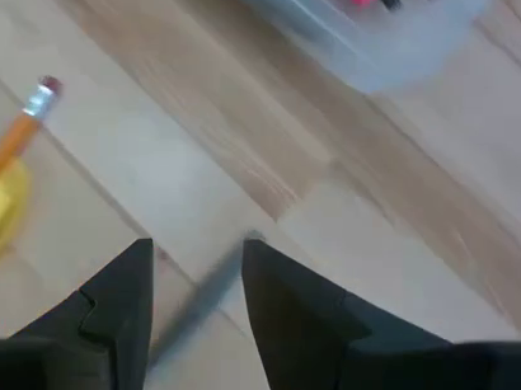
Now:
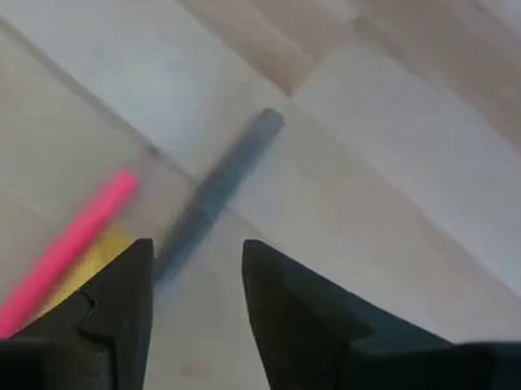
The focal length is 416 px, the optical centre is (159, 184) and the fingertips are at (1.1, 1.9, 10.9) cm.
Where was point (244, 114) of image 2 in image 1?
[238, 233]
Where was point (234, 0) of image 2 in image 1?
[239, 144]
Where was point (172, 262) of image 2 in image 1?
[172, 345]
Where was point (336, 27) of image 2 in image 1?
[317, 168]
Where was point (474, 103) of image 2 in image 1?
[423, 236]
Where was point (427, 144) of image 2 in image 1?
[384, 267]
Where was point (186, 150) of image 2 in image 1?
[188, 257]
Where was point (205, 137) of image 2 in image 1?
[205, 248]
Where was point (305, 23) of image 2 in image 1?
[293, 164]
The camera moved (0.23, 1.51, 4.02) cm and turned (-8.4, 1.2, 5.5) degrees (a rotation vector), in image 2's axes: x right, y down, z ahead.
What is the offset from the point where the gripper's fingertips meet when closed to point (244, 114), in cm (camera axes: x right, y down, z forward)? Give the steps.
Match in image 1: (238, 233)
Lens distortion: small
Without the rotation = (238, 233) rotated by (8.4, -1.2, -5.5) degrees = (230, 165)
Shift in y = 165 − 114 = 51 px
Pixels from centre = 165 − 184 = -19 px
Depth = (focal length × move down − pixels from centre × move ahead) / shift = (416 × 1.51 − (-19) × 4.02) / 51 = (628.16 − (-76.38)) / 51 = 704.54 / 51 = 13.8 cm
Right of the camera = (x − centre x) × depth / focal length = (244 − 159) × 13.8 / 416 = 2.8 cm
Down from the camera = (y − centre y) × depth / focal length = (114 − 184) × 13.8 / 416 = -2.3 cm
From the fingertips = (right, down, depth) − fingertips = (2.8, -2.3, 13.8) − (1.1, 1.9, 10.9) = (1.7, -4.2, 2.9) cm
If I closed now, would that point be between the fingertips? no
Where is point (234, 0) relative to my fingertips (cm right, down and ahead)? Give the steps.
Match in image 1: (239, 144)
Lens distortion: small
Without the rotation = (239, 144) rotated by (8.4, -1.2, -5.5) degrees = (225, 74)
Shift in y = 74 − 0 = 74 px
Pixels from centre = 74 − 184 = -110 px
Depth = (focal length × move down − pixels from centre × move ahead) / shift = (416 × 1.51 − (-110) × 4.02) / 74 = (628.16 − (-442.2)) / 74 = 1070.36 / 74 = 14.5 cm
Right of the camera = (x − centre x) × depth / focal length = (234 − 159) × 14.5 / 416 = 2.6 cm
Down from the camera = (y − centre y) × depth / focal length = (0 − 184) × 14.5 / 416 = -6.4 cm
From the fingertips = (right, down, depth) − fingertips = (2.6, -6.4, 14.5) − (1.1, 1.9, 10.9) = (1.5, -8.3, 3.6) cm
If I closed now, would that point be between the fingertips? no
